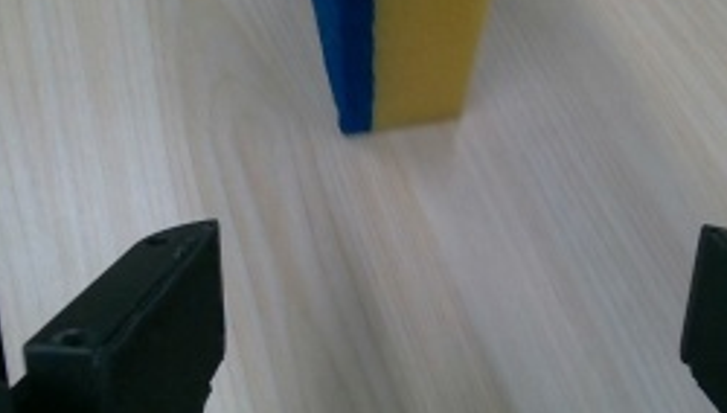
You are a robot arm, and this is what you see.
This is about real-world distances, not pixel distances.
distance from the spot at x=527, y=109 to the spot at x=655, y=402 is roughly 0.083 metres
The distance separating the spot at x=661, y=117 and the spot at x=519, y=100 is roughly 0.040 metres.
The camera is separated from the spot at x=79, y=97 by 0.181 metres.
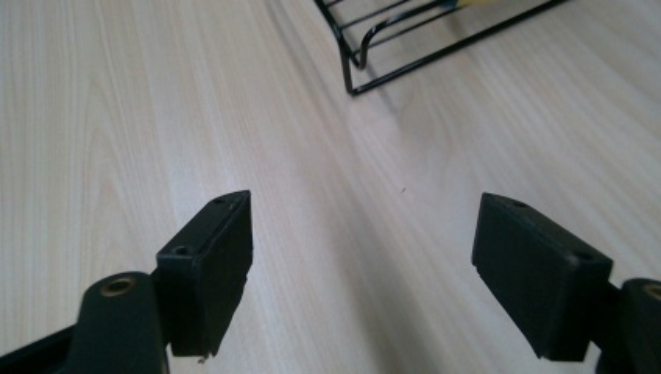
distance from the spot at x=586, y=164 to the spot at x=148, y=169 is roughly 0.234 metres
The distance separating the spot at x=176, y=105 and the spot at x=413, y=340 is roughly 0.190 metres.
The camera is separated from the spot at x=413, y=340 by 0.147 metres.
